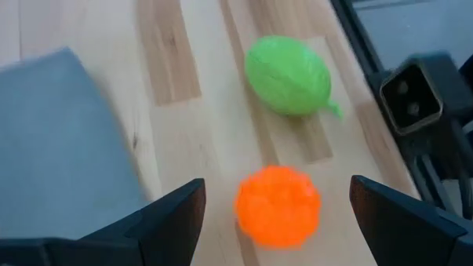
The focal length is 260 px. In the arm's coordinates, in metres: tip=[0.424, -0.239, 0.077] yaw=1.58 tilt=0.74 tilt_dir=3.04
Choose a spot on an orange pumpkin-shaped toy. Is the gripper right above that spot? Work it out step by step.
Orange pumpkin-shaped toy: pixel (278, 201)
Going straight down, the gripper lands at: (264, 203)
Gap right in the image ≈ 0.008 m
Gap up in the image ≈ 0.001 m
Image right, in the arm's axes = (cos(yaw), sin(yaw)) = (cos(1.58), sin(1.58)) = (-0.009, 1.000)
Image up, in the arm's axes = (-sin(yaw), cos(yaw)) = (-1.000, -0.009)
Move = gap right × image right + gap up × image up = 0.008 × (-0.009, 1.000) + 0.001 × (-1.000, -0.009) = (-0.001, 0.008) m
Target = tip + move = (0.424, -0.239) + (-0.001, 0.008) = (0.423, -0.231) m
Length of the move = √((-0.001)² + 0.008²) = 0.008 m
Lined up (within 0.02 m)? 0.008 < 0.02, so yes
